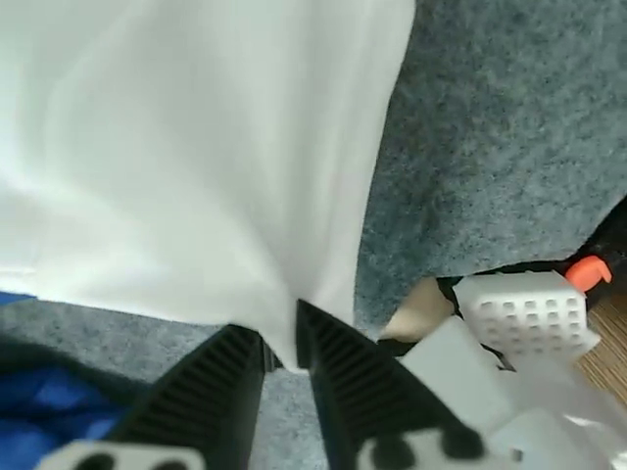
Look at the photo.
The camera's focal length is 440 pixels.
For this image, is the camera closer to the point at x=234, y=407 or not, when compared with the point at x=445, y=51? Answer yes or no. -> yes
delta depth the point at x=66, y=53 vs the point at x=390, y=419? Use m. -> ~0.037 meters
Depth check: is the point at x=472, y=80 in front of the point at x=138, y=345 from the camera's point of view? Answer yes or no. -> yes
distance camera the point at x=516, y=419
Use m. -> ~0.143 meters
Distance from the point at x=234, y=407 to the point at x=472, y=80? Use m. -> ~0.130 meters
